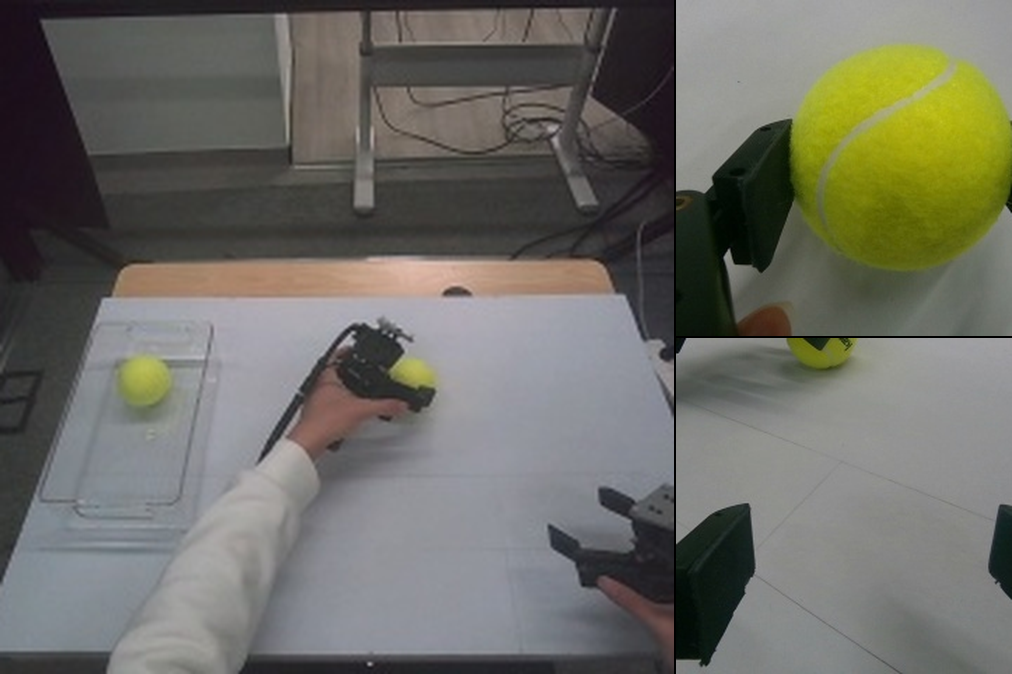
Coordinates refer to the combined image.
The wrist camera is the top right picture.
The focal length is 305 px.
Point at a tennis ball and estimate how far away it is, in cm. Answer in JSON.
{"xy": [900, 156], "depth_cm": 5.8}
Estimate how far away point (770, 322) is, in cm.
10.0
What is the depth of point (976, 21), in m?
0.164
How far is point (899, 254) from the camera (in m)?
0.067
